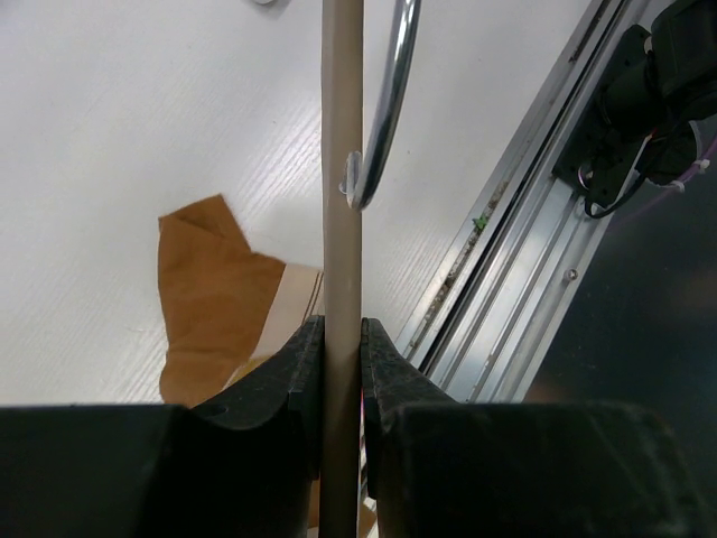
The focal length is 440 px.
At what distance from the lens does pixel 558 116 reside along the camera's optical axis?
0.441m

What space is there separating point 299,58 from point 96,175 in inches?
7.76

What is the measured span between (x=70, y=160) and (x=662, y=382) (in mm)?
574

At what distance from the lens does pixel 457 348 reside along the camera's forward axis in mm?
393

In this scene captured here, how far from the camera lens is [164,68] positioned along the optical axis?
36.3 centimetres

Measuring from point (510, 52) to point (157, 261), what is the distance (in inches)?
15.30

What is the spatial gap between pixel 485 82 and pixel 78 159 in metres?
0.368

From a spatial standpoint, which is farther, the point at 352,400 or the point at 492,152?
the point at 492,152

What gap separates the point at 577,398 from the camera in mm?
413

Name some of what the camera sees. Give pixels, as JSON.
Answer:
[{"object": "hanger", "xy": [342, 168]}]

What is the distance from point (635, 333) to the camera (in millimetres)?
434

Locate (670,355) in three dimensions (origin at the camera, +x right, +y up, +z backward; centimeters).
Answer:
(31.3, -8.2, -44.0)

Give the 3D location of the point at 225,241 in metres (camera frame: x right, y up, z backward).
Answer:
(-0.111, 0.028, -0.359)

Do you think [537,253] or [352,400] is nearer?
[352,400]

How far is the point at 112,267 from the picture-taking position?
34.0 cm

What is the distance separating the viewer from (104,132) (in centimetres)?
34.8

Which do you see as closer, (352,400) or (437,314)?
(352,400)

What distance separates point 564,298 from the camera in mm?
420
